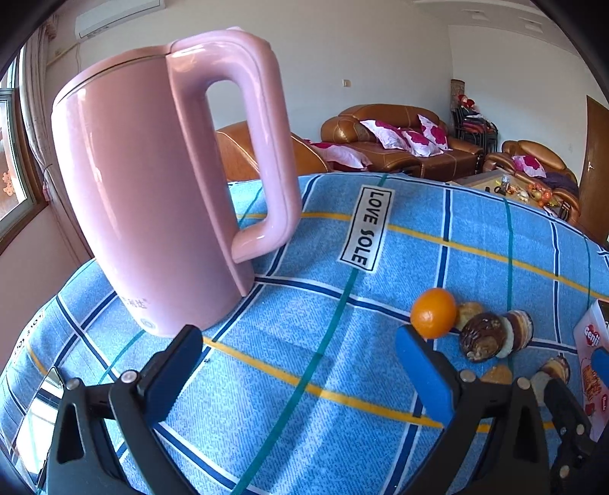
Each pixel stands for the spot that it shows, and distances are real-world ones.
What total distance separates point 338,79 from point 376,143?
35.15 inches

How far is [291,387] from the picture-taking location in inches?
5.33

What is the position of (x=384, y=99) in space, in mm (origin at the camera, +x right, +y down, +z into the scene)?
(1070, -1982, 2233)

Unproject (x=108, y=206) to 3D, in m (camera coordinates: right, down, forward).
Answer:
(-0.116, -0.033, 0.105)

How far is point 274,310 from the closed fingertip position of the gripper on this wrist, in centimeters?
6.4

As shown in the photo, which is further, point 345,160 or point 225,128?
point 345,160

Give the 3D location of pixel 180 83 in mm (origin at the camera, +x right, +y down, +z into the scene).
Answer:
(-70, -106, 96)

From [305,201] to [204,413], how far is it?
22.9 centimetres

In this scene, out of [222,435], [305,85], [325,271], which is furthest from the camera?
[305,85]

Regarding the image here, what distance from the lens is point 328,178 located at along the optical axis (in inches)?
10.40

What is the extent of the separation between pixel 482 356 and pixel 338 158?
48.42 inches

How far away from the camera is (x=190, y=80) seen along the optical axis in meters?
0.097

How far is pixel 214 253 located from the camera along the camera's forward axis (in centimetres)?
16.9

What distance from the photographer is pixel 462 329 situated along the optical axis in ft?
0.436

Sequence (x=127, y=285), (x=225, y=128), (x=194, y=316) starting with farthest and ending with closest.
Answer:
(x=225, y=128) > (x=194, y=316) > (x=127, y=285)

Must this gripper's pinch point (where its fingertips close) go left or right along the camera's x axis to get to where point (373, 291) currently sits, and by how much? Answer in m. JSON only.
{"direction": "right", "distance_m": 0.065}

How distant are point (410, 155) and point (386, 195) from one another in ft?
6.172

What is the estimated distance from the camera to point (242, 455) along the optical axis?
0.098m

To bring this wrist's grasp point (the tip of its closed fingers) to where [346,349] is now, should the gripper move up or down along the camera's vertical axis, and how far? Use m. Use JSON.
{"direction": "down", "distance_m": 0.028}

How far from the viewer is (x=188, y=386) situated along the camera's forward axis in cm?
13.9

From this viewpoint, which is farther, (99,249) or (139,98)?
(99,249)

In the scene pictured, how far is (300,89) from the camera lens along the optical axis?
1.823m

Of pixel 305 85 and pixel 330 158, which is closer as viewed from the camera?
pixel 330 158

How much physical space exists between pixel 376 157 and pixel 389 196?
1.661 m

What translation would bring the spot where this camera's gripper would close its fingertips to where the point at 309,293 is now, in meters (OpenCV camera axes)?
(0.010, -0.007, 0.065)

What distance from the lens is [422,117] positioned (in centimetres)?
221.8

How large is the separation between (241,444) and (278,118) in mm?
193
